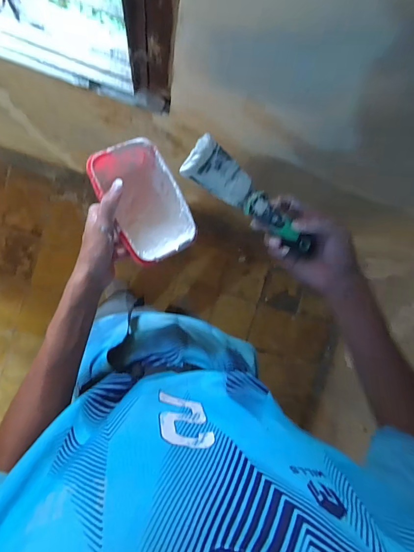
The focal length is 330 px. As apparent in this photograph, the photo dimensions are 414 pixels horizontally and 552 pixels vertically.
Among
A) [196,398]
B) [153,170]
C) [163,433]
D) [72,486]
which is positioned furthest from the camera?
[153,170]

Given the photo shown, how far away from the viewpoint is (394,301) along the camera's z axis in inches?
55.53

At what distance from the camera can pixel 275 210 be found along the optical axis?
400mm

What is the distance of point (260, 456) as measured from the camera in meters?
0.293

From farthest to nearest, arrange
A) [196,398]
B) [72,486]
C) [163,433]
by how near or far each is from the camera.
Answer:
1. [196,398]
2. [163,433]
3. [72,486]

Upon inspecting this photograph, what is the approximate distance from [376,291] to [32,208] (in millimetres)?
1581

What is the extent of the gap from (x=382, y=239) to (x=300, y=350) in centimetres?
68.9

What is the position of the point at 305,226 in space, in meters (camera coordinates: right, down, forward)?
(0.120, -0.060, 0.396)

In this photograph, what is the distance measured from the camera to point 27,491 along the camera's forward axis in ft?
0.842

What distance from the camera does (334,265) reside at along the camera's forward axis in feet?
1.370

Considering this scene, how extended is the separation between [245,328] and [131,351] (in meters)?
1.191

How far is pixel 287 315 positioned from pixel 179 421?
1.438 meters

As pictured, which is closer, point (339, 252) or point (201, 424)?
point (201, 424)

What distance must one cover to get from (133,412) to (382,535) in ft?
0.748

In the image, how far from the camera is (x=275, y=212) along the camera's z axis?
399mm

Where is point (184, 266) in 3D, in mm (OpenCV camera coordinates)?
(-107, -43, 1563)

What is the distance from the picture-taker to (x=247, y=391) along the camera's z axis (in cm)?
45.4

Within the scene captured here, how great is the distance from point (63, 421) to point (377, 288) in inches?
58.03

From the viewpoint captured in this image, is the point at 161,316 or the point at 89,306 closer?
the point at 89,306

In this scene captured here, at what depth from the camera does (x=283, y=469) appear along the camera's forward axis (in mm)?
280

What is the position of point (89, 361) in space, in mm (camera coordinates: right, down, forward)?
(-181, 131, 503)

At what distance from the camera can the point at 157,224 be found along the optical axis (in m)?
0.506

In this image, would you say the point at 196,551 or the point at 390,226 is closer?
the point at 196,551
